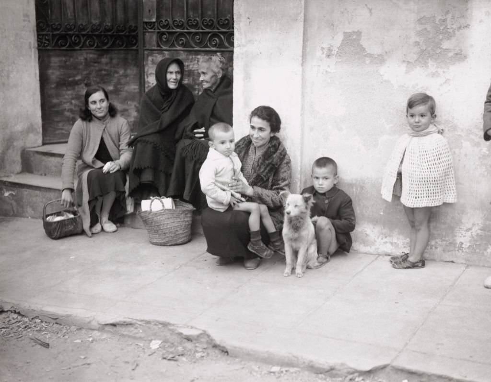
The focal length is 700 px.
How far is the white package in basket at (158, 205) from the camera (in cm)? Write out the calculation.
Opposite edges: (140, 206), (174, 201)
Physical span ≈ 30.2 cm
Span in the image = √((174 − 140)² + (206 − 201)²) = 34 px
Distance = focal length × physical span / span in the image = 700 × 30.2 / 34 = 621.8 cm
